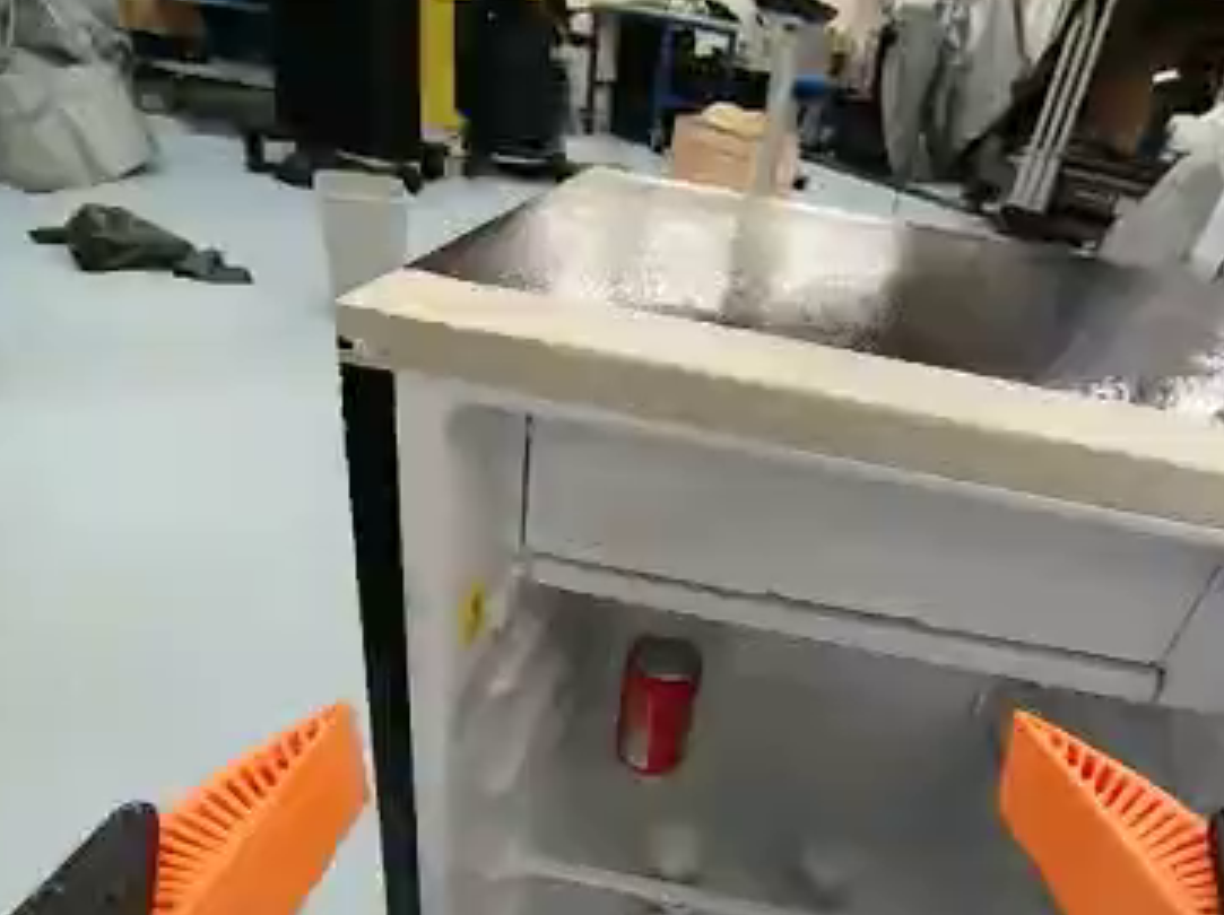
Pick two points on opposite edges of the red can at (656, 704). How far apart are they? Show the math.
Actual size ~ 10.8 cm
Endpoints: (645, 774), (668, 637)
Apparent size = sqrt((668 - 645)**2 + (774 - 637)**2) = 139 px
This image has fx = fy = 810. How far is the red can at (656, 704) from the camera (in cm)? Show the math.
Depth = focal length * actual size / apparent size = 810 * 10.8 / 139 = 62.9 cm
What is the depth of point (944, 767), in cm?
71.0
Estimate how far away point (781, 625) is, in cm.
43.3
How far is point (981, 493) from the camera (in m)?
0.277
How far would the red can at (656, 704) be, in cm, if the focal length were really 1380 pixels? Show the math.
Depth = focal length * actual size / apparent size = 1380 * 10.8 / 139 = 107.2 cm
